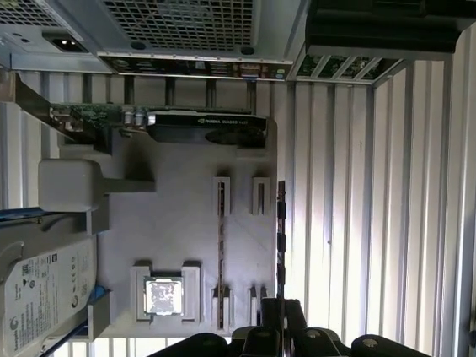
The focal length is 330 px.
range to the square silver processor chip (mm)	312
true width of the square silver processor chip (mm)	35
